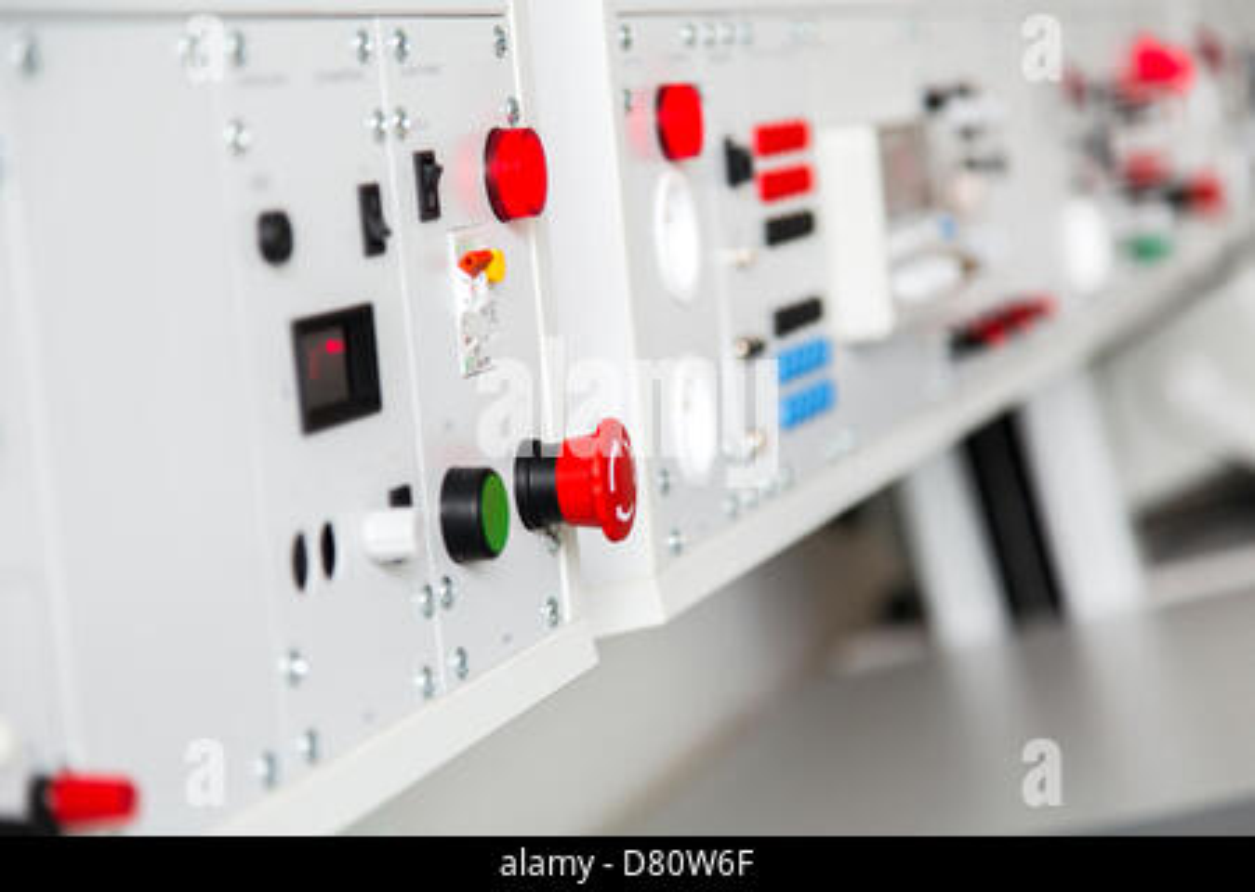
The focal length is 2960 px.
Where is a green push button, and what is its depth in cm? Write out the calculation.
Position in the image: (475, 514)
Opposite edges: (472, 469), (478, 558)
Apparent size = sqrt((478 - 472)^2 + (558 - 469)^2) = 89 px
Actual size: about 3.2 cm
Distance = focal length * actual size / apparent size = 2960 * 3.2 / 89 = 106.4 cm
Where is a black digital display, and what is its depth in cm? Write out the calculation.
Position in the image: (336, 366)
Opposite edges: (330, 425), (341, 310)
Apparent size = sqrt((341 - 330)^2 + (425 - 310)^2) = 116 px
Actual size: about 3.8 cm
Distance = focal length * actual size / apparent size = 2960 * 3.8 / 116 = 97.0 cm
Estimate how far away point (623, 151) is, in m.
1.19
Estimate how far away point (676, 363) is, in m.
1.24
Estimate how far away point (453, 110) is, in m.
1.07
